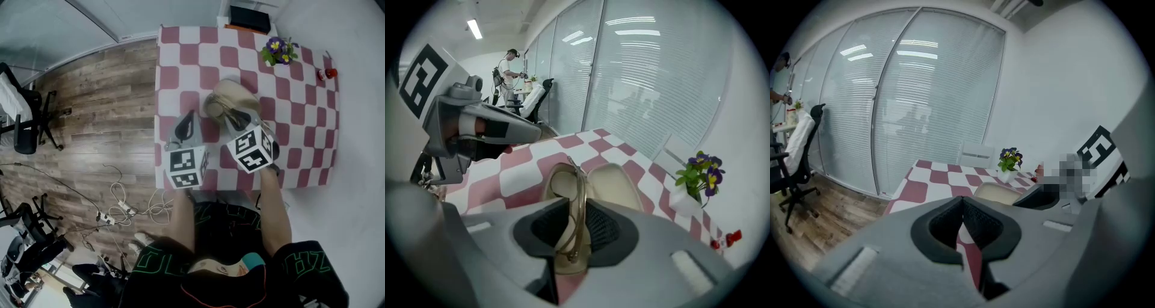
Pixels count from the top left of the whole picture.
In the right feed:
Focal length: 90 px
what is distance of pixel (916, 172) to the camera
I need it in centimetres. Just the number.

30.3

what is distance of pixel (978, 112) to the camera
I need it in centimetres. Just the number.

80.0

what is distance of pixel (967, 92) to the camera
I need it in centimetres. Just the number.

72.3

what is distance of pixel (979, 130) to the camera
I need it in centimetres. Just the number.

85.5

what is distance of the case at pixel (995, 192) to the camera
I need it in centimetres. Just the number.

23.0

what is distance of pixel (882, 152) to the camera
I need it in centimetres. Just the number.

70.1

